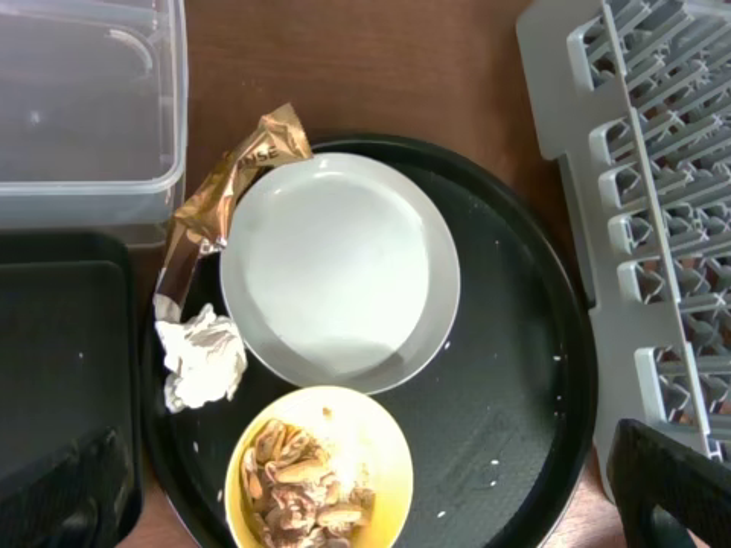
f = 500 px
lateral correction for the bowl at (322, 408) - left
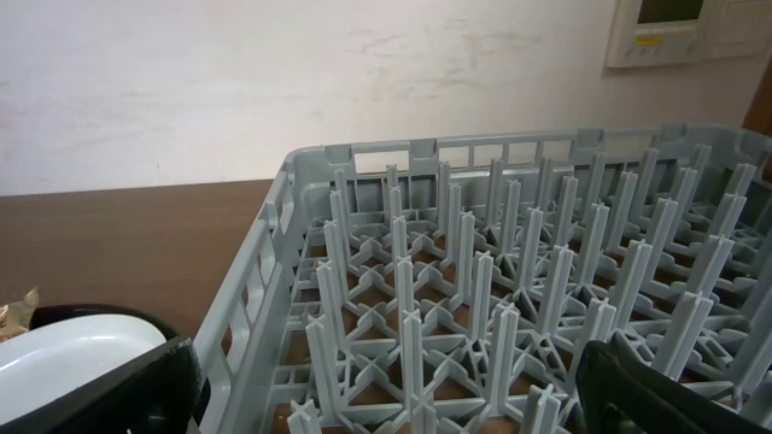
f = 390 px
lateral correction for the plate at (63, 355) - left
